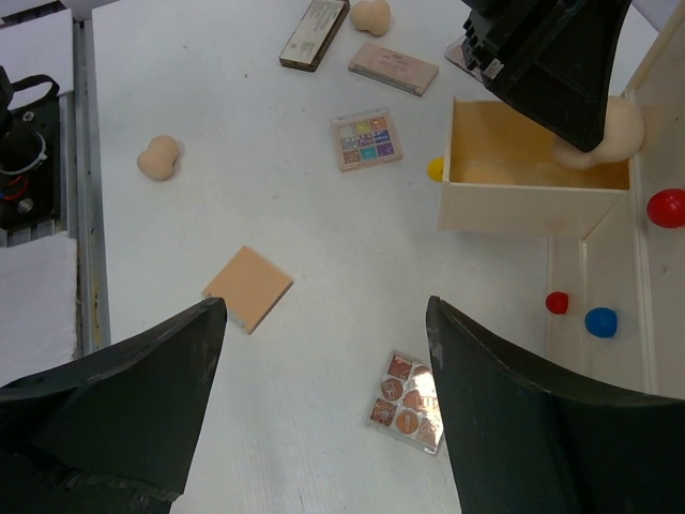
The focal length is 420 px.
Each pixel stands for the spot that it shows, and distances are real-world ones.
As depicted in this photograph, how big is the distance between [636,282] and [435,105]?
33.4 cm

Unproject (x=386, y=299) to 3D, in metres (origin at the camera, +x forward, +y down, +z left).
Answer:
(0.409, 0.035, -0.043)

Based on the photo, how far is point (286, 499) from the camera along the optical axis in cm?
35.0

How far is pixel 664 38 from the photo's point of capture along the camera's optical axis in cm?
23.7

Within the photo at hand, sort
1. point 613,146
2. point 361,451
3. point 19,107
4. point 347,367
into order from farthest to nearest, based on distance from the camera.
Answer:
point 19,107
point 347,367
point 361,451
point 613,146

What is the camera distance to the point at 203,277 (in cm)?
44.3

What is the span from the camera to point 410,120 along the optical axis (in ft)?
1.610

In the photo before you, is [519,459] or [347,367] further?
[347,367]

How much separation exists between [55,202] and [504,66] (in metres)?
0.520

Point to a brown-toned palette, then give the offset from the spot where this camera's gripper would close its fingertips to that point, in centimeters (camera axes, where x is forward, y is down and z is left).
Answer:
(408,388), offset (22.0, 9.4, -6.4)

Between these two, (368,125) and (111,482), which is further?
(368,125)

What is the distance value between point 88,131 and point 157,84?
113mm

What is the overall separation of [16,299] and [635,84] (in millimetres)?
604

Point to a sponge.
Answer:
(371,15)

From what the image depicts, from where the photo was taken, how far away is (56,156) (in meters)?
0.532

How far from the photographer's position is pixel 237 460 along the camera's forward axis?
14.45 inches

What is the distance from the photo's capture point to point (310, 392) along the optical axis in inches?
15.06

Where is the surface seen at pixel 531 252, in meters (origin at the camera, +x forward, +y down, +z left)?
(0.409, -0.011, -0.185)

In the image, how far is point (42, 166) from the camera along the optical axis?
0.525 m
